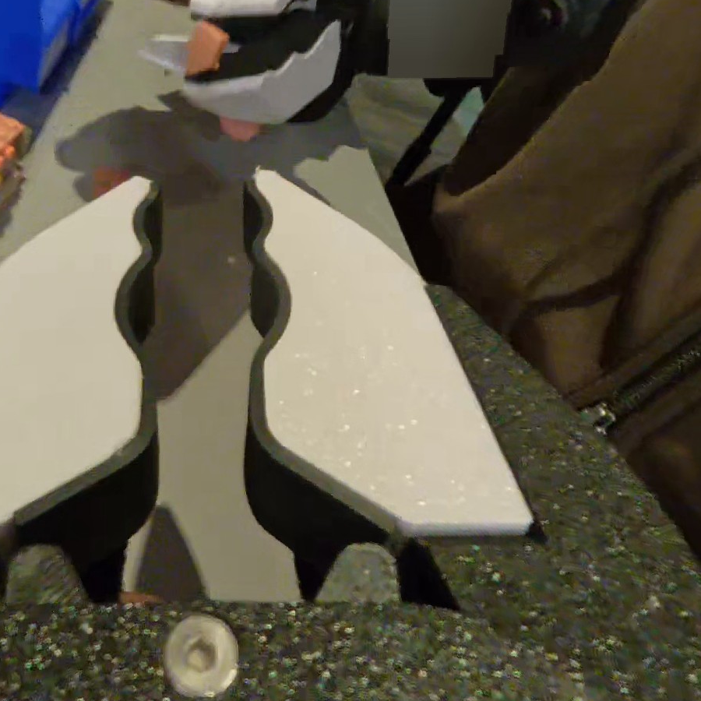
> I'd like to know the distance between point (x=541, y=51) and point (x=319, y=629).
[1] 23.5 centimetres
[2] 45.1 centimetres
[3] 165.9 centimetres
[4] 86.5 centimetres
[1] 23.5 centimetres
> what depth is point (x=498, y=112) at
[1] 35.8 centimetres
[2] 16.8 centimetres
[1] 35.8 centimetres
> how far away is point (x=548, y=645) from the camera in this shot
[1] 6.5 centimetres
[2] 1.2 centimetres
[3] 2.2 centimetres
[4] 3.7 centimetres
[1] 6.5 centimetres
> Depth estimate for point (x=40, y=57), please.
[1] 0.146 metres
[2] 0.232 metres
[2] 0.232 metres
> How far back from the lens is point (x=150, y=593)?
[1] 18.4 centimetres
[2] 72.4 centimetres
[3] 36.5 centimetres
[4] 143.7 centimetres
[1] 18.4 centimetres
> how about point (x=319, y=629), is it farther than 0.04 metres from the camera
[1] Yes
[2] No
[1] Yes
